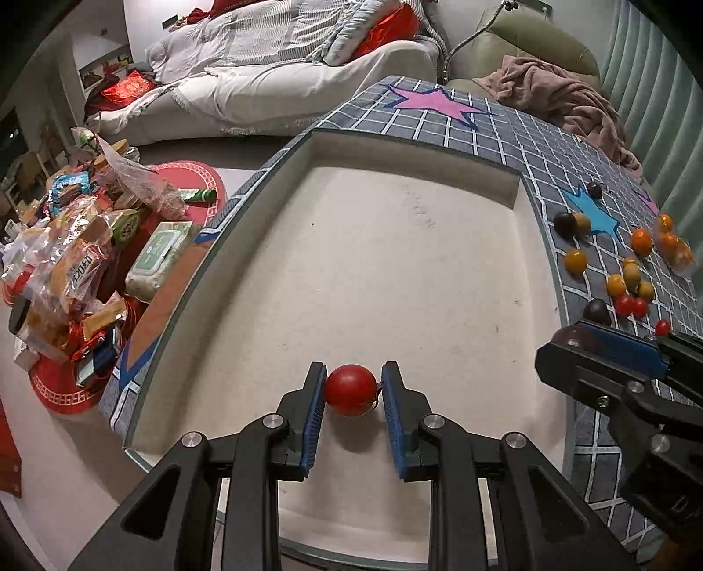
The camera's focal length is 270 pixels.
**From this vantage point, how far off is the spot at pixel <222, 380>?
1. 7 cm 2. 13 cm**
2

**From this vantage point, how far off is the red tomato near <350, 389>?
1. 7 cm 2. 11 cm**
2

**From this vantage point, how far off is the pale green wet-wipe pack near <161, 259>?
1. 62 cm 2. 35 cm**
2

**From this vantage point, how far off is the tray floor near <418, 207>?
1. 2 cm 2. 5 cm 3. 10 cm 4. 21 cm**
4

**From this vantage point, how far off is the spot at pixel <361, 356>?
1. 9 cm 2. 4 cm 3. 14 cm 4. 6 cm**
3

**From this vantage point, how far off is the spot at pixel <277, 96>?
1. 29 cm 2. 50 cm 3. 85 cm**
3

